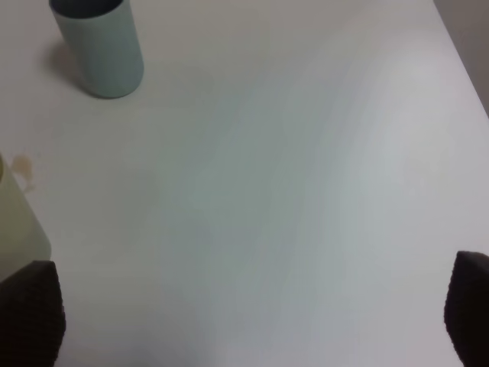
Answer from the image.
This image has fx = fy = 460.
1. Were the photo printed and hung upside down on a wall, which of the yellow-green cup located at (15,225) or the teal cup located at (99,46) would be seen nearer the ceiling?
A: the yellow-green cup B: the teal cup
A
2. If the teal cup located at (99,46) were moved to the other side of the yellow-green cup located at (15,225), which way would it travel in the picture, left or right?
A: right B: left
B
3. If the teal cup located at (99,46) is the target, is a leftward correction in the camera view the wrong move?
A: yes B: no
B
4. In a left-right flipped copy of this image, is the yellow-green cup located at (15,225) to the left or right of the gripper?
A: right B: left
A
